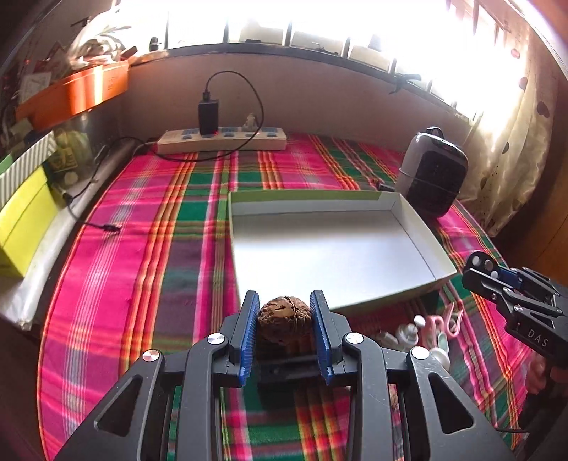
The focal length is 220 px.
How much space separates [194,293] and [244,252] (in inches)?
2.61

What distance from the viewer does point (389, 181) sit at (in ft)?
1.280

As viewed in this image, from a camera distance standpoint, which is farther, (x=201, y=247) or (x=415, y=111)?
(x=415, y=111)

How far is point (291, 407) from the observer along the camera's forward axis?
0.128 meters

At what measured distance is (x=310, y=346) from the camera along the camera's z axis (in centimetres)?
16.4

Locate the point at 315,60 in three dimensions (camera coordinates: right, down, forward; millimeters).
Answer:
(71, -409, 367)

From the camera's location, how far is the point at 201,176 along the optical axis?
310 millimetres

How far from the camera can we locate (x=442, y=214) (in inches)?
12.01

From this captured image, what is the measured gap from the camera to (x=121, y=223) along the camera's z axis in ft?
0.726

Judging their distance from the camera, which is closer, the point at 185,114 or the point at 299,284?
the point at 299,284

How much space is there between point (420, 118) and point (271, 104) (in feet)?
1.423

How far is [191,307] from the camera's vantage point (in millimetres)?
173

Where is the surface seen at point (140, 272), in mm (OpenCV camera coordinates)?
(-145, 32, 185)

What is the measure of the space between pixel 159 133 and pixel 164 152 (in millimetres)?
130

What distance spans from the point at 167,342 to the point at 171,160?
1.055 feet

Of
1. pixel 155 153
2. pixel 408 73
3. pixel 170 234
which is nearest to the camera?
pixel 170 234

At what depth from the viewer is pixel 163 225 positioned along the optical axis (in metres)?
0.230

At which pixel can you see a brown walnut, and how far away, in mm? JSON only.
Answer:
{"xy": [284, 319], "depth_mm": 99}
